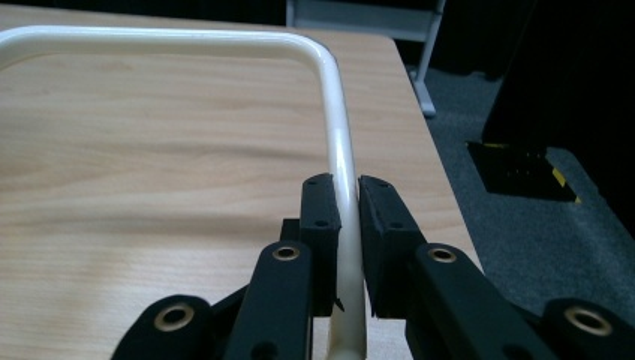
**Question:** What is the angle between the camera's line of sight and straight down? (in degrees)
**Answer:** 49

